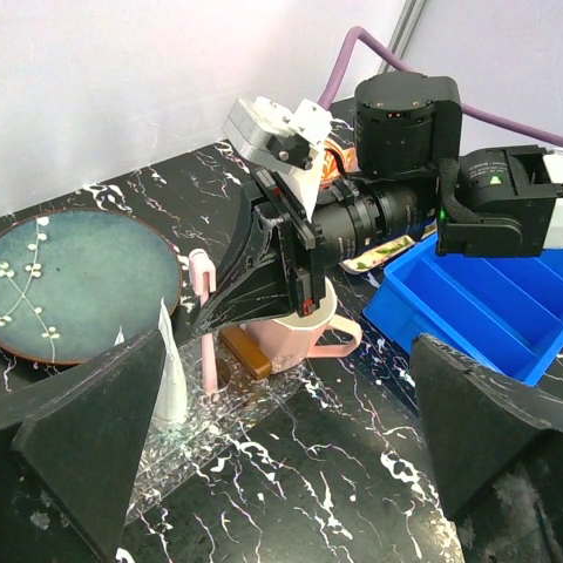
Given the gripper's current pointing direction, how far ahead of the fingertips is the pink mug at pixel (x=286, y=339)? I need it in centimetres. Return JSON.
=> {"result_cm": 15.4}
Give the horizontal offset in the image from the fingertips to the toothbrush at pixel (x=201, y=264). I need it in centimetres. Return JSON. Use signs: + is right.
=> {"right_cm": -6.1}
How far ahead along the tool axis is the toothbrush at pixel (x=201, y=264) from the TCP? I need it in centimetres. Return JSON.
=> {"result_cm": 13.6}
